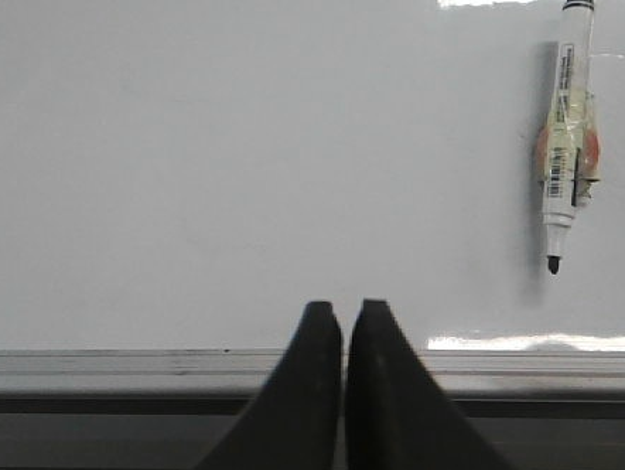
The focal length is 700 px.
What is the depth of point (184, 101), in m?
0.362
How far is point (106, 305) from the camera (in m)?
0.329
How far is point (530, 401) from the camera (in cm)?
31.2
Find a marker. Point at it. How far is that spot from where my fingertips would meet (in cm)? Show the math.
Where the fingertips would meet: pixel (343, 351), depth ≈ 11.6 cm
Marker: pixel (566, 149), depth ≈ 32.0 cm
Ahead = object depth − fingertip depth = 32.0 − 11.6 = 20.4 cm
Right of the fingertips ≈ 10.1 cm
Down from the fingertips ≈ -3.5 cm
Distance = √(ahead² + right² + down²) = √(20.4² + 10.1² + (-3.5)²) = 23.0 cm
